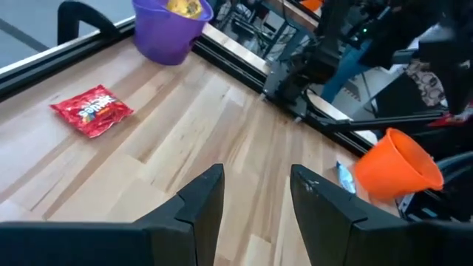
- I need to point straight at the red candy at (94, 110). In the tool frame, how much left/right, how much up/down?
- Left 21.2 cm, down 2.6 cm
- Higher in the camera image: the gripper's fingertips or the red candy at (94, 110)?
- The red candy at (94, 110)
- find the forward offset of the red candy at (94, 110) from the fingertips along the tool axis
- 22.7 cm
